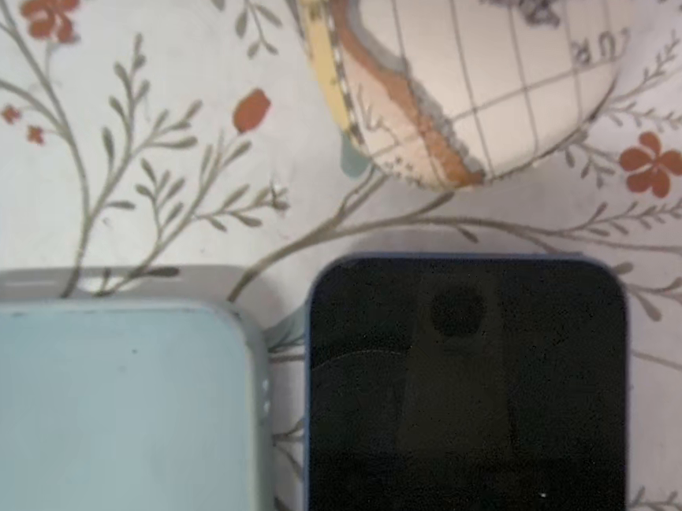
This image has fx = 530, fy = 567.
In the actual world, the surface at x=74, y=237 is how far from the surface at x=331, y=151? 6.1 cm
Work out which of the surface at x=4, y=433 and the surface at x=581, y=453 is closer to the camera. the surface at x=581, y=453
From this vantage point, how far off is the surface at x=359, y=286? 12.3 cm
What is the distance between the surface at x=396, y=321 and the surface at x=449, y=488, measured point to point? 3.8 cm
Is the surface at x=449, y=488 more than 25 cm from where the picture was taken? Answer yes or no. no
So how far away from us is the surface at x=396, y=321 in this picture? 12.1 cm
depth of the surface at x=331, y=151 13.1 cm
Say how far the surface at x=4, y=433 is from the surface at x=581, y=453. 13.2 cm
